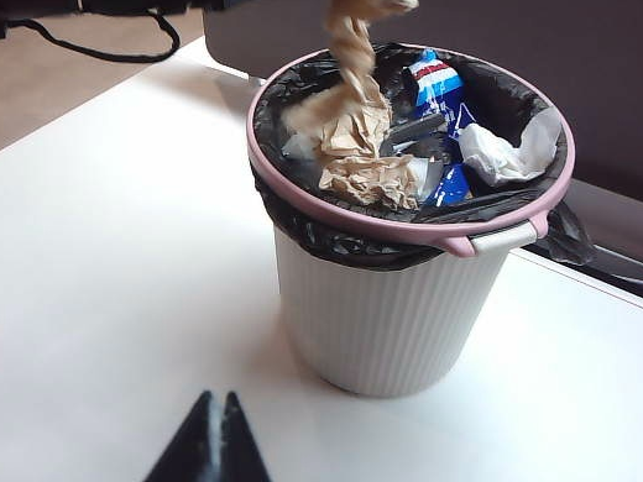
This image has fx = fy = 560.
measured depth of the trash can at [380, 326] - 0.449 m
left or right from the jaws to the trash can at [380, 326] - right
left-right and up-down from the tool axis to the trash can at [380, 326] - right 0.093 m; down 0.250 m
